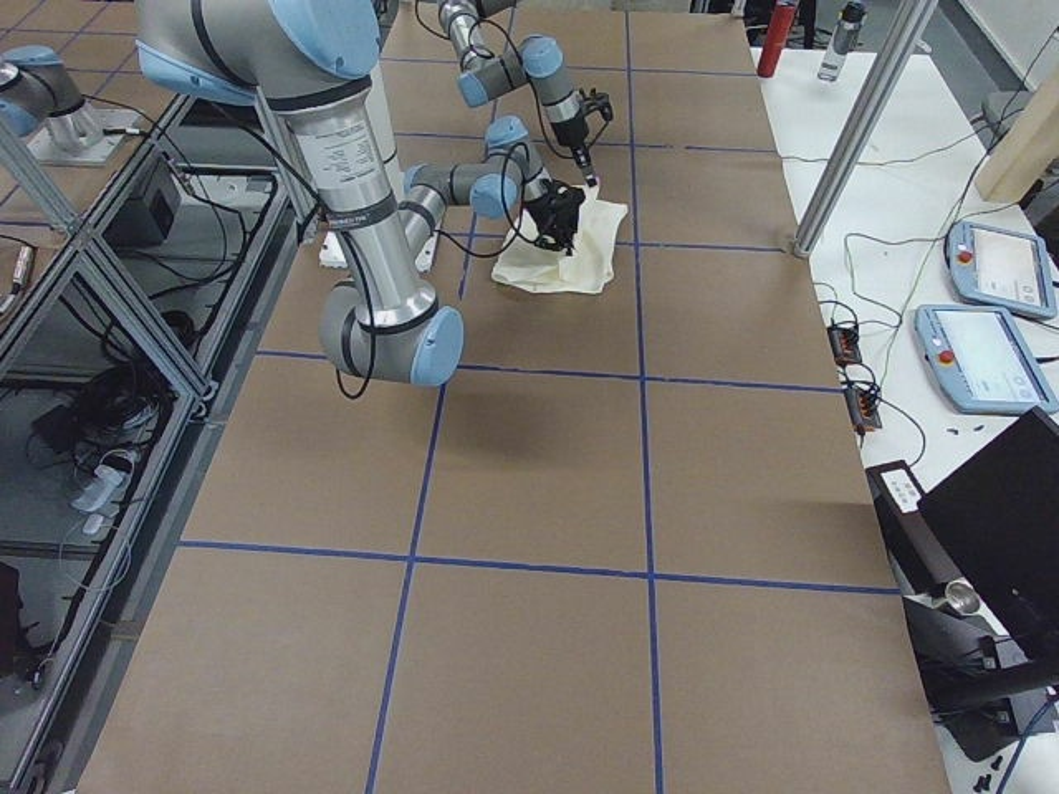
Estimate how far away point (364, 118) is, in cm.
68.3
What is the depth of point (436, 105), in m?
1.801
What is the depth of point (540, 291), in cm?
136.7
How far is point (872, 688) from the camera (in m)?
0.911
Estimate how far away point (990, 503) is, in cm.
87.6
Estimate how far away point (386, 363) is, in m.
0.854
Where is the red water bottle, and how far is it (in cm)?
(780, 28), 197.1 cm
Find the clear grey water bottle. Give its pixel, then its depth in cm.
(843, 43), 200.0 cm
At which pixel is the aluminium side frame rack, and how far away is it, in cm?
(123, 328), 177.6 cm
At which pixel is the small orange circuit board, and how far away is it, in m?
(844, 341), 1.380 m
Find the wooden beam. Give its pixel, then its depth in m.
(1028, 151), 1.591 m
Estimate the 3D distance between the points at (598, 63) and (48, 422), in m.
2.134
